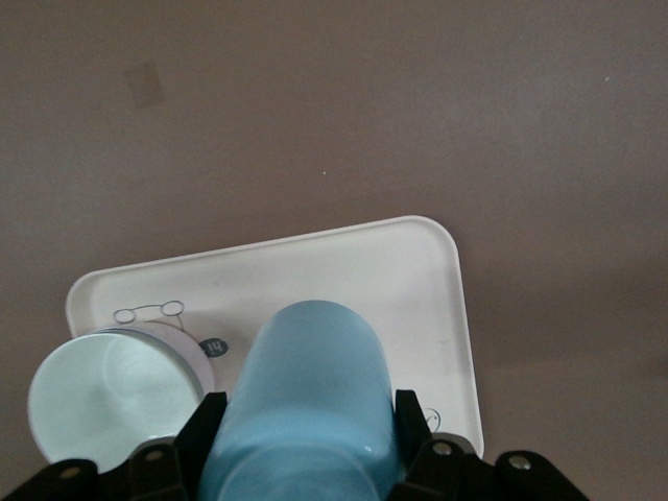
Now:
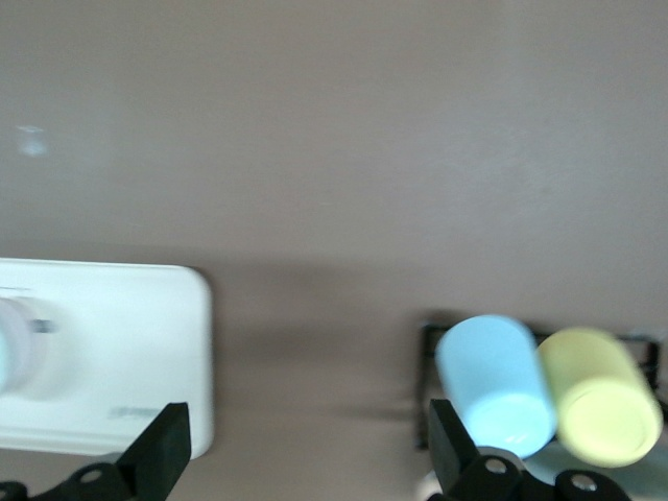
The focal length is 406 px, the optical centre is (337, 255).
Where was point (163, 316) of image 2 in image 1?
[385, 297]
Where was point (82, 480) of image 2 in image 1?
on the gripper
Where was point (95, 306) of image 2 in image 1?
[280, 304]
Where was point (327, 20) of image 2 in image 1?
out of view
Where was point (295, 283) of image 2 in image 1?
[576, 207]
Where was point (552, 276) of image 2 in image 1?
out of view
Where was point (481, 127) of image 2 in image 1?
out of view
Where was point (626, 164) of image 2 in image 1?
out of view
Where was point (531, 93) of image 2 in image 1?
out of view
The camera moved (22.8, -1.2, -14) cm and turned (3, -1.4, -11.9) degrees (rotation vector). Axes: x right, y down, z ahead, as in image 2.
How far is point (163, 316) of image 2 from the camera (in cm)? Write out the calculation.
Match in image 1: (385, 297)
Lens distortion: small
With the camera's turn undone = (385, 297) rotated by (-3, 1.4, 11.9) degrees = (383, 329)
Disparity in x = 383 - 163 = 220 px
Pixels from centre = 383 - 337 = 46 px
Depth = (focal length * move right - pixels from centre * move ahead) / disparity = (406 * 22.8 - 46 * (-14)) / 220 = (9256.8 - (-644)) / 220 = 9900.8 / 220 = 45.0 cm
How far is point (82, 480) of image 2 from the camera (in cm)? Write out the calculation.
Match in image 1: it moves with the camera, so can't triangulate
Depth ≈ 10.1 cm
